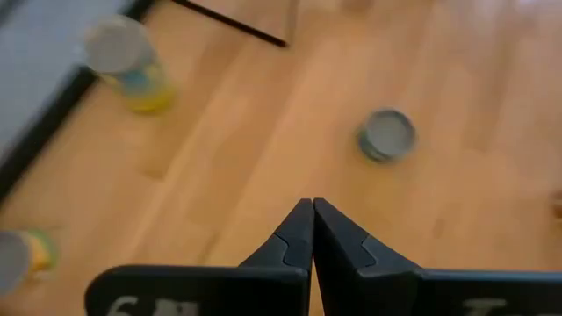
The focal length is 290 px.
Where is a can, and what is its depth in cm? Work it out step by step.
Position in the image: (119, 53)
Opposite edges: (102, 78), (155, 54)
Apparent size = √((155 - 102)² + (78 - 54)²) = 58 px
Actual size ≈ 5.9 cm
Distance from the camera = focal length × actual size / apparent size = 290 × 5.9 / 58 = 29.5 cm
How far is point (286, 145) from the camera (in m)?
0.370
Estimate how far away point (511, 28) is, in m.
0.461
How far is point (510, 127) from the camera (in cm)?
40.7
